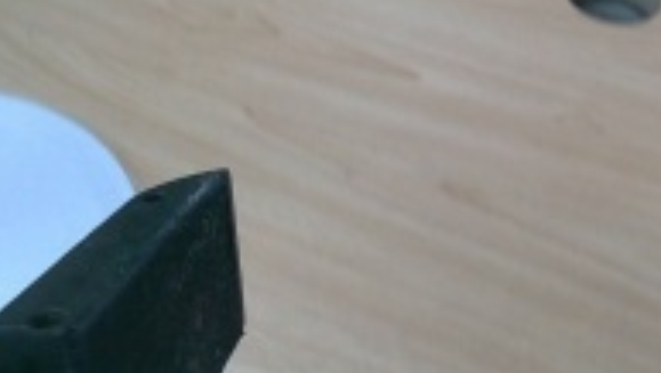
depth at the point at (416, 292) (centimetres): 25.8
the point at (227, 76) to the point at (436, 364) depth separation (centimetres): 9.9
closer one (the point at (22, 275), the point at (42, 299)): point at (42, 299)
